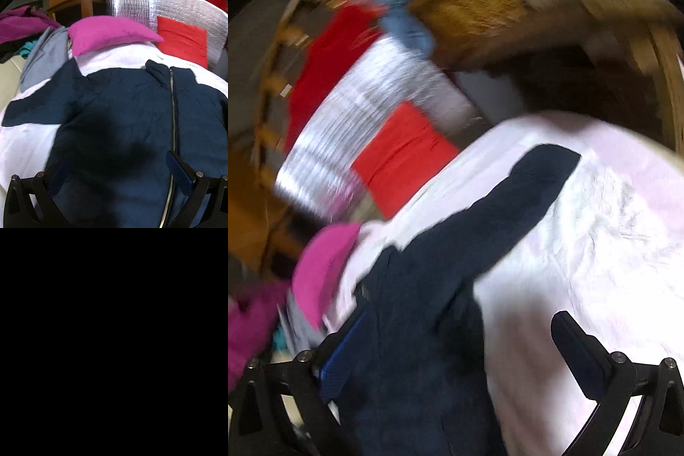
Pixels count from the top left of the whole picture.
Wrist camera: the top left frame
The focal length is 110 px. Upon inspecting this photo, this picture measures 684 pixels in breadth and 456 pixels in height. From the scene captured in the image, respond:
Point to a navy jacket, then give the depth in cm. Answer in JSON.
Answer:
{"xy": [119, 104], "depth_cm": 23.5}

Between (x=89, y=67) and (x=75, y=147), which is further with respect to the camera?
(x=89, y=67)

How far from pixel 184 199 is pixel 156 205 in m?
0.055

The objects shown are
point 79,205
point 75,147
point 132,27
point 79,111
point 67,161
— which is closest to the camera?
point 67,161

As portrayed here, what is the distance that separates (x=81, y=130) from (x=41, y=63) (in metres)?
0.435

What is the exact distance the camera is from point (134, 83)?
277mm

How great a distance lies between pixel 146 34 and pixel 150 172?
0.526m

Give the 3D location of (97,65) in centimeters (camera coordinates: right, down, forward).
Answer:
(-6.6, -19.2, 39.6)

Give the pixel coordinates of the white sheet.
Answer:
(23, 140)

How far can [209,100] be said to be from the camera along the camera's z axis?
0.766 ft

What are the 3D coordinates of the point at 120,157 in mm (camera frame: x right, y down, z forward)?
(10, 73, 172)

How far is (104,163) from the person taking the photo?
0.544 feet

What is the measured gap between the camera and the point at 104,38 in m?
0.352

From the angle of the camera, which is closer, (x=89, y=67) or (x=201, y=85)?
(x=201, y=85)

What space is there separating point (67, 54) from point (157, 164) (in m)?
0.574

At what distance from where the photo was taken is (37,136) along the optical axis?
8.08 inches

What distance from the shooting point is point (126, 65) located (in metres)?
0.399

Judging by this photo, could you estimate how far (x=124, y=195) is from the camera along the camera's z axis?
13.2 cm

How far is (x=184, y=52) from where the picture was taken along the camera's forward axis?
501 mm
